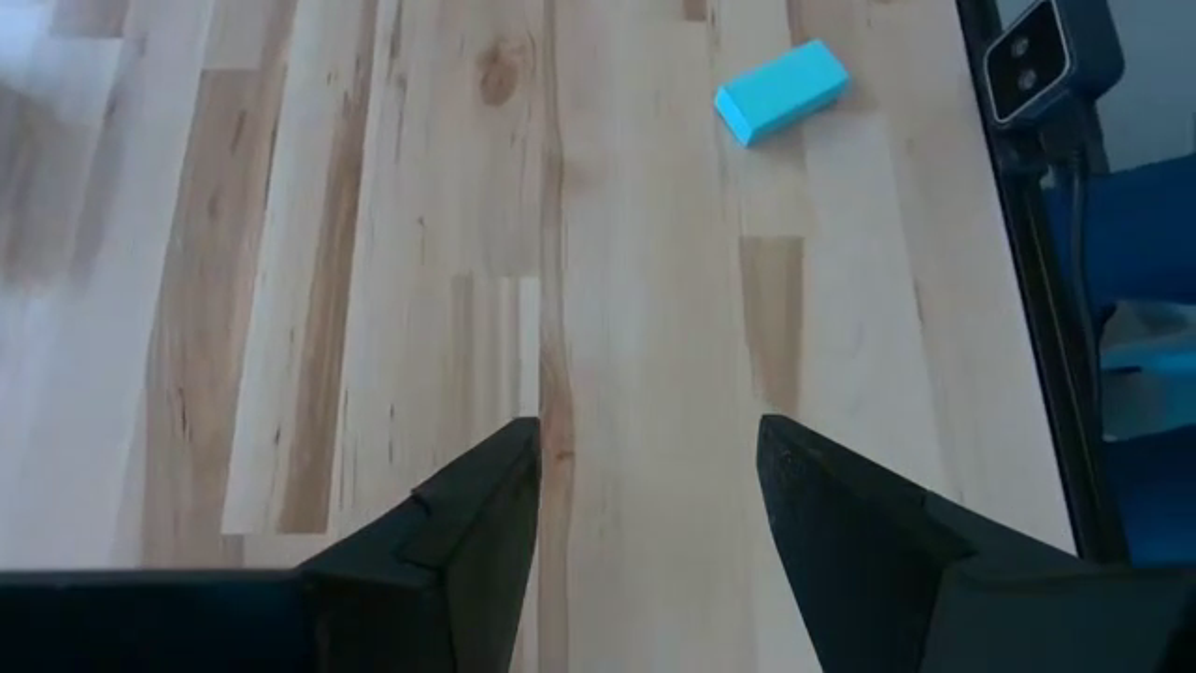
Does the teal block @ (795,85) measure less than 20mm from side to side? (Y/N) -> N
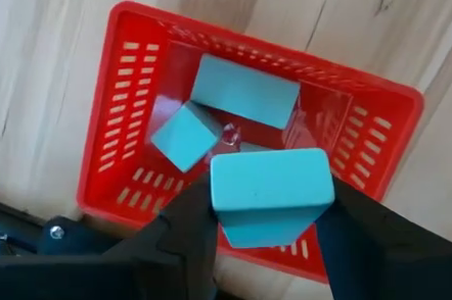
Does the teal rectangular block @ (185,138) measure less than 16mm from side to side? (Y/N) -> N
